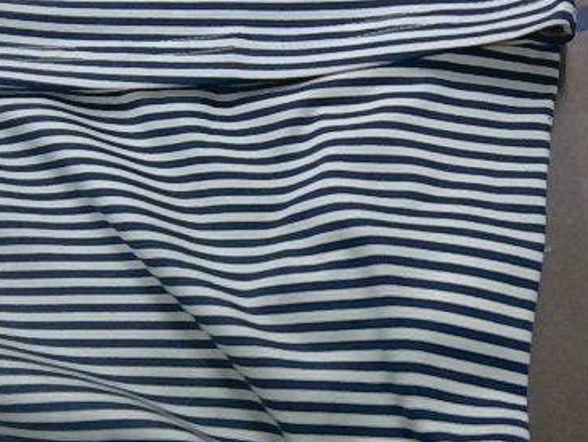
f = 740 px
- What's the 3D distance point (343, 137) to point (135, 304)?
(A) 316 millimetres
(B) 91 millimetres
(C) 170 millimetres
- B
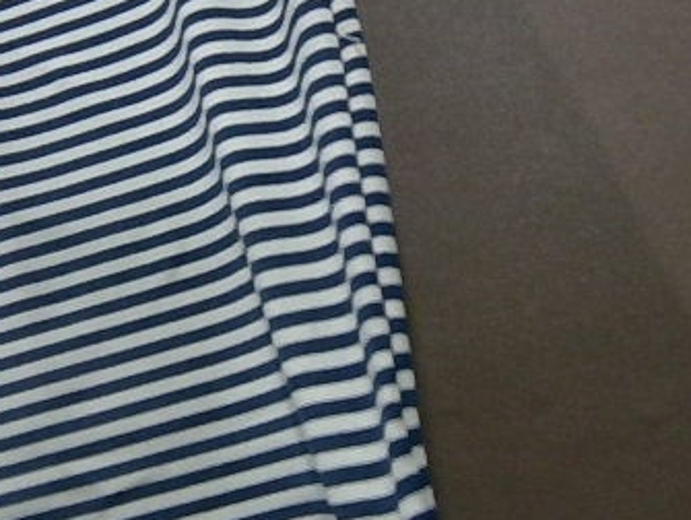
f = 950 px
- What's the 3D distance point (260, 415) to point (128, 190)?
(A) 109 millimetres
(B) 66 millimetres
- B
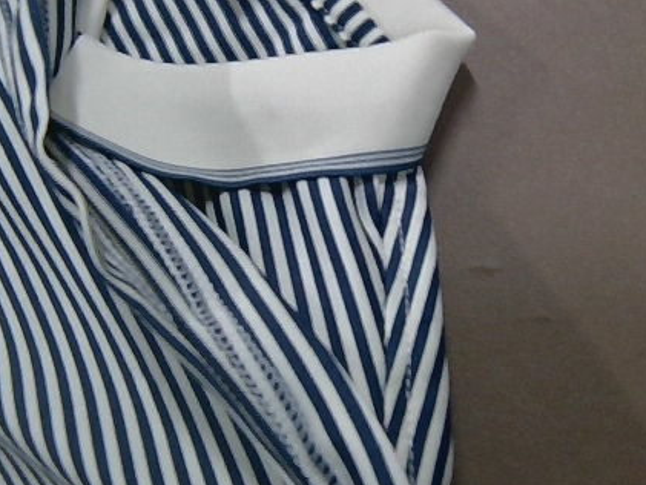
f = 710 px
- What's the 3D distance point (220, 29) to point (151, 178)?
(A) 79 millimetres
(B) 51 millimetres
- B
